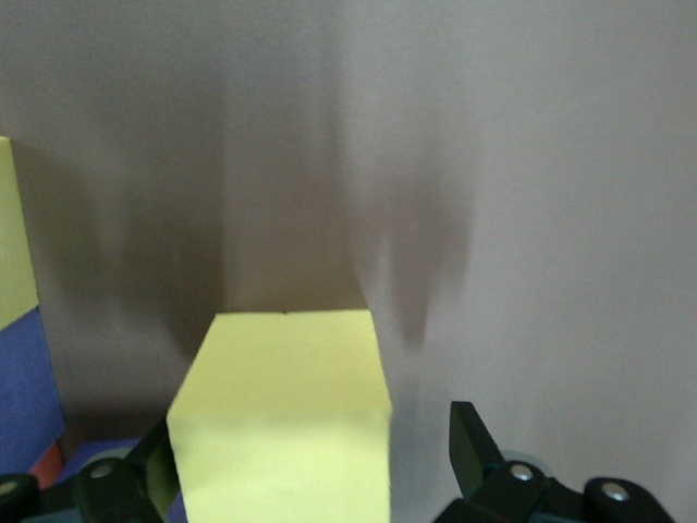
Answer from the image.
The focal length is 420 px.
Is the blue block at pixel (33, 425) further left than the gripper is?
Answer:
yes
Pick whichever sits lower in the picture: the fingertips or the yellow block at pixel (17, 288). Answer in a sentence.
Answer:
The fingertips are lower in the picture.
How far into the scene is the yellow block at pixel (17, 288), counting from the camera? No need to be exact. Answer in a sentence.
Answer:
From the lens, the yellow block at pixel (17, 288) is about 150 mm away.
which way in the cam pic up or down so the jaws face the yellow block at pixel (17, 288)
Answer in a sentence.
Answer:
Pointing the TCP at the yellow block at pixel (17, 288) means moving it in the image up.
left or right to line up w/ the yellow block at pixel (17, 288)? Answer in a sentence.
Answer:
With the gripper as reference, the yellow block at pixel (17, 288) sits to the left.
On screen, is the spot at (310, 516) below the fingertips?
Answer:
Yes.
